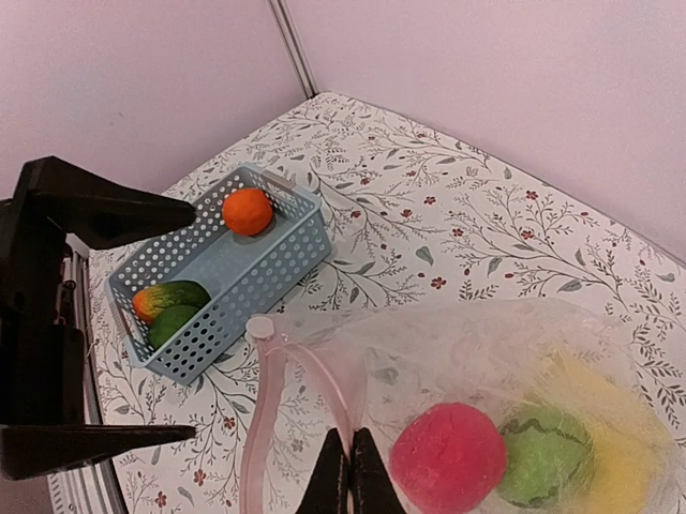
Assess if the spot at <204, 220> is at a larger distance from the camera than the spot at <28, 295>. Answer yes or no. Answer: yes
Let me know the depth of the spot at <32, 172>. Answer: 117mm or so.
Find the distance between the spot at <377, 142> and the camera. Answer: It's about 634mm away.
